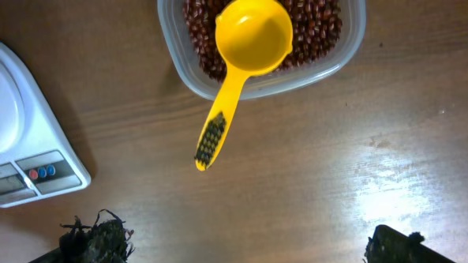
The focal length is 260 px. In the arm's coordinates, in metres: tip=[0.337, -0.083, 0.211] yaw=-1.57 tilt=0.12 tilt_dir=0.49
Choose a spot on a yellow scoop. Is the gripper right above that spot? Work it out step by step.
Yellow scoop: at (253, 22)
Going straight down, the gripper lands at: (262, 112)
Offset right in the image ≈ -0.008 m
Offset up in the image ≈ 0.091 m
Image right, in the arm's axes = (cos(yaw), sin(yaw)) = (cos(-1.57), sin(-1.57)) = (0.001, -1.000)
Image up, in the arm's axes = (-sin(yaw), cos(yaw)) = (1.000, 0.001)
Move = offset right * image right + offset up * image up = -0.008 * (0.001, -1.000) + 0.091 * (1.000, 0.001) = (0.091, 0.008) m
Target = tip + move = (0.337, -0.083) + (0.091, 0.008) = (0.428, -0.075) m
Distance to move = sqrt(0.091^2 + 0.008^2) = 0.091 m
Lined up (within 0.02 m)? 0.091 >= 0.02, so no
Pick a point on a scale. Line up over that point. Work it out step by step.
Scale: at (43, 170)
Going straight down, the gripper lands at: (262, 112)
Offset right in the image ≈ -0.287 m
Offset up in the image ≈ -0.079 m
Image right, in the arm's axes = (cos(yaw), sin(yaw)) = (cos(-1.57), sin(-1.57)) = (0.001, -1.000)
Image up, in the arm's axes = (-sin(yaw), cos(yaw)) = (1.000, 0.001)
Move = offset right * image right + offset up * image up = -0.287 * (0.001, -1.000) + (-0.079) * (1.000, 0.001) = (-0.079, 0.287) m
Target = tip + move = (0.337, -0.083) + (-0.079, 0.287) = (0.258, 0.204) m
Distance to move = sqrt((-0.079)^2 + 0.287^2) = 0.298 m
Lined up before the move (within 0.02 m)? 0.298 >= 0.02, so no
